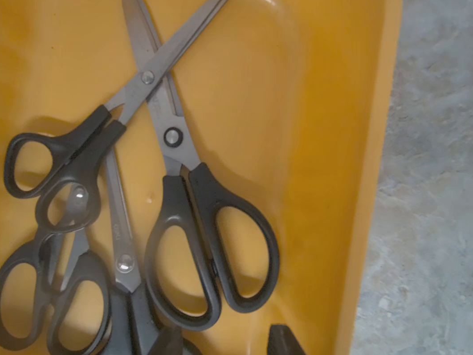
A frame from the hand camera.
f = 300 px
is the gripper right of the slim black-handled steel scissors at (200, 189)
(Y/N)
Y

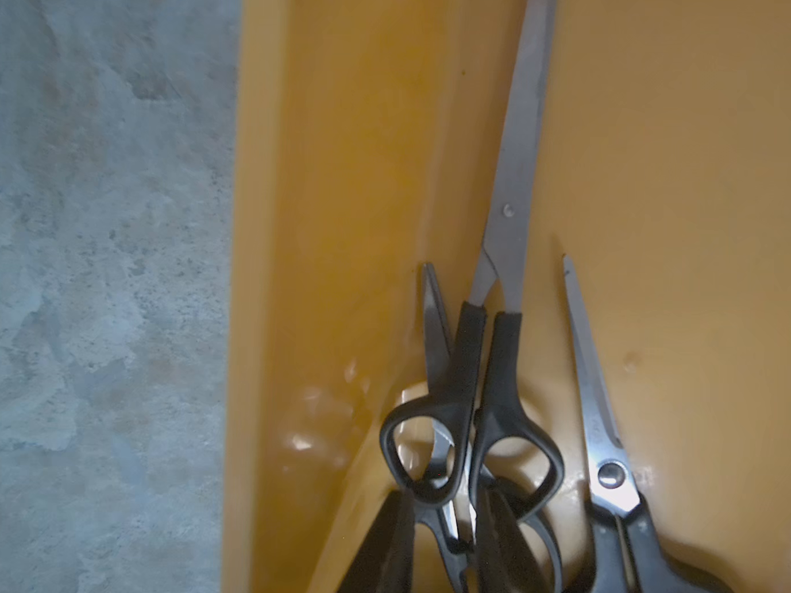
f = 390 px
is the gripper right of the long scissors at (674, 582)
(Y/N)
N

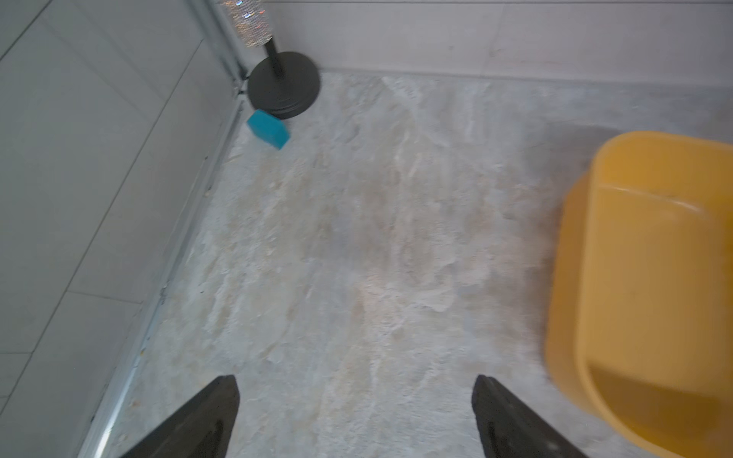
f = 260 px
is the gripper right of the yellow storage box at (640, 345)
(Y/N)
N

